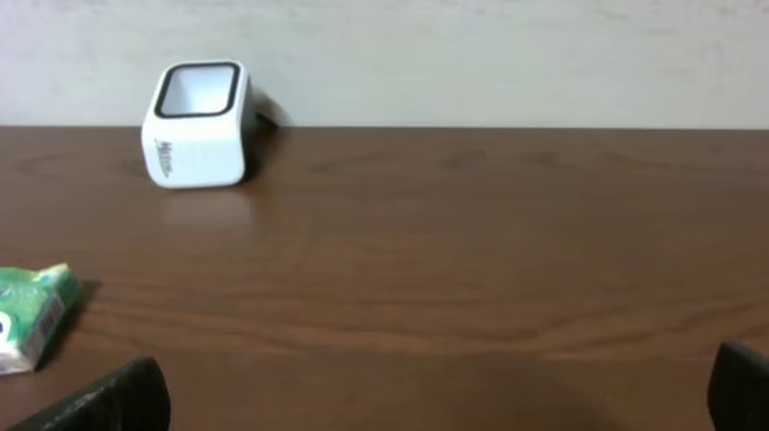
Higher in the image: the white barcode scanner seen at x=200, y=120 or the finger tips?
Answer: The white barcode scanner seen at x=200, y=120.
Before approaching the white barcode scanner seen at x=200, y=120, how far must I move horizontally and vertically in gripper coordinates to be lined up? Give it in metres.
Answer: left by 0.204, down by 0.054
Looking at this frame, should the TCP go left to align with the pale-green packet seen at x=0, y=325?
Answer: Yes.
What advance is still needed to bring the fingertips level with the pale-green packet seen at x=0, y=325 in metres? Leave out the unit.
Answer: 0.170
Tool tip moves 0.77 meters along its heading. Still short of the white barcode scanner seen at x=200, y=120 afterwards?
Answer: No.
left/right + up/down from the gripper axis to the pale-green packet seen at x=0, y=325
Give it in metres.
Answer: left by 0.243, down by 0.113
